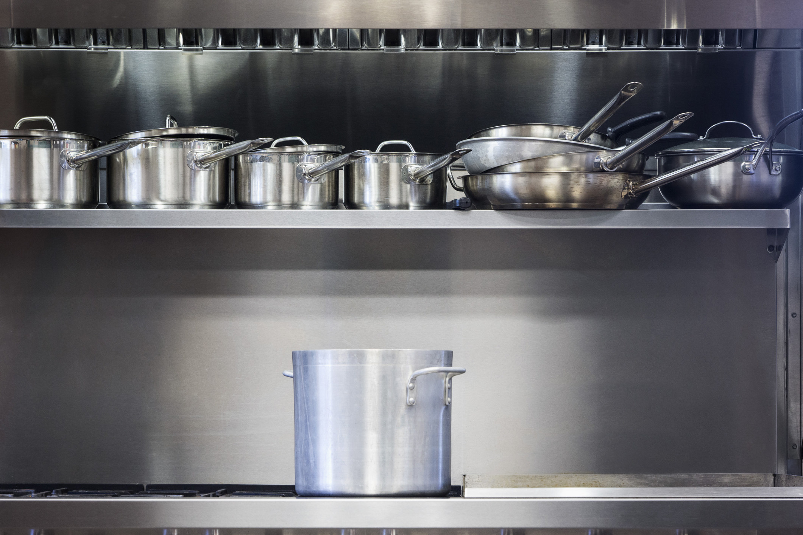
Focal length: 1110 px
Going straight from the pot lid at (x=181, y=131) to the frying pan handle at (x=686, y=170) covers 0.9 meters.
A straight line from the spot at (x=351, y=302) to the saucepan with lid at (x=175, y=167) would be 0.5 meters long.
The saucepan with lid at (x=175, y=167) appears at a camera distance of 2.1 meters.
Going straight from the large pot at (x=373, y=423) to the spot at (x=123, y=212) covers 0.6 meters.
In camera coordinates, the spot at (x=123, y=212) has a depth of 2.1 meters.
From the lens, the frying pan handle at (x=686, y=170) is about 2.0 meters away.
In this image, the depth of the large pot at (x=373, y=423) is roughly 1.9 meters.
